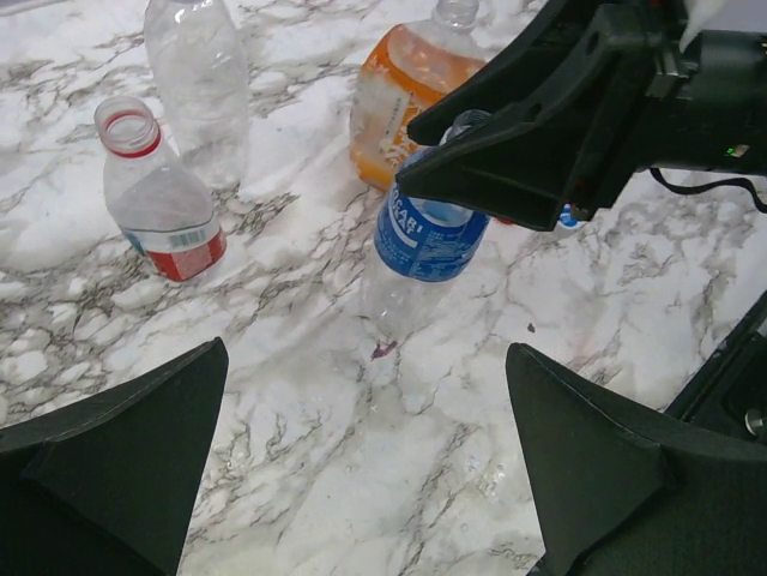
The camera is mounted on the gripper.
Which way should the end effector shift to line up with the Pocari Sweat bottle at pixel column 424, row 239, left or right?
Right for the Pocari Sweat bottle at pixel column 424, row 239.

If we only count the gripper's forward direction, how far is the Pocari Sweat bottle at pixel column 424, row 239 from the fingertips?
0.12 meters ahead.

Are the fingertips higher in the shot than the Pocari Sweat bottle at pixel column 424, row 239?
No.

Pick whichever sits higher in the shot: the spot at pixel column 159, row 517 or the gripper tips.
In the shot, the gripper tips appear higher than the spot at pixel column 159, row 517.

